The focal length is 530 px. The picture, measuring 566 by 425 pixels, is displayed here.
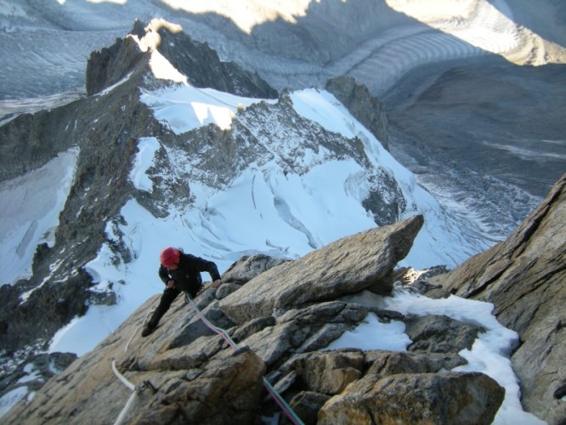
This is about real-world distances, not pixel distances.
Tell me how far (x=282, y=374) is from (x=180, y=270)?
2946 millimetres

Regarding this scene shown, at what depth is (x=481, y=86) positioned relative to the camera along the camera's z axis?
7456 centimetres

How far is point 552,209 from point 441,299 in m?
2.06

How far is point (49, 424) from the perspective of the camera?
21.3 feet

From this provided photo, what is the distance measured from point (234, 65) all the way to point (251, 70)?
2887cm

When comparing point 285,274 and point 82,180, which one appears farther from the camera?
point 82,180

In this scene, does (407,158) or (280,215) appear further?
(407,158)

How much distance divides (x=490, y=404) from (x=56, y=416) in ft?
17.2

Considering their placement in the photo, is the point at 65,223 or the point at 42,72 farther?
the point at 42,72

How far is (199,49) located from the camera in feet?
134

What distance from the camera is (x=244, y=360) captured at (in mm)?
4684

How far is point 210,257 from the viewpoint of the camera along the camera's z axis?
17.6 m

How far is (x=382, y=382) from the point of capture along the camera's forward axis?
13.6ft

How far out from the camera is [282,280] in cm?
708

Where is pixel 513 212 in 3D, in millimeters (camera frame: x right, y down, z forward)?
(18434, 34, 42250)

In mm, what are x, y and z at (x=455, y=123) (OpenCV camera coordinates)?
(21051, -10863, 64688)

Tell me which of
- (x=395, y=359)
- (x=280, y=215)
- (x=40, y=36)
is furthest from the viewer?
(x=40, y=36)

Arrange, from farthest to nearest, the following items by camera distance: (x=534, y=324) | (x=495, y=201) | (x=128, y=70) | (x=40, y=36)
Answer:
1. (x=40, y=36)
2. (x=495, y=201)
3. (x=128, y=70)
4. (x=534, y=324)

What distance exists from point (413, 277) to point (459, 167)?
146 feet

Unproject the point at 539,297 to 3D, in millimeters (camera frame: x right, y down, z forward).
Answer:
(3024, 998, 6242)

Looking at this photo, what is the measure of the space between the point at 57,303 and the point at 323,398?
11337 mm

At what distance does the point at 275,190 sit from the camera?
2173cm

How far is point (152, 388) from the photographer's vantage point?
5090 mm
